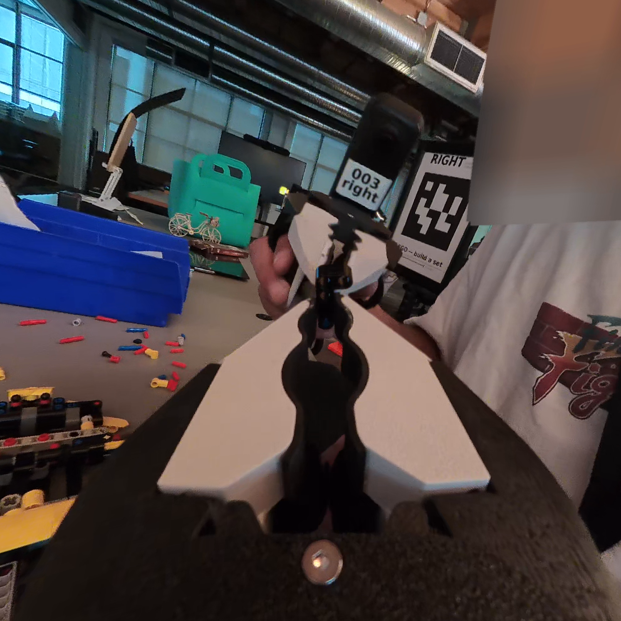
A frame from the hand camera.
Which one is more distant from the lens: pixel column 484, row 590 or pixel column 305, row 286?
=> Pixel column 305, row 286.
Depth of pixel column 52, row 400 from the viewer?
=> 0.269 metres.
Give me the direct distance from pixel column 312, row 5 to pixel column 52, row 400.
=> 4.011 metres.
As seen in the photo, which lies farther from the camera: pixel column 312, row 5 or pixel column 612, row 347?
=> Pixel column 312, row 5.
I want to know how far pixel column 484, row 590 is from pixel column 305, row 286.
=> 0.179 metres.
Given pixel column 600, row 374 and pixel column 229, row 319, return the one farther from the camera.
=> Pixel column 229, row 319.
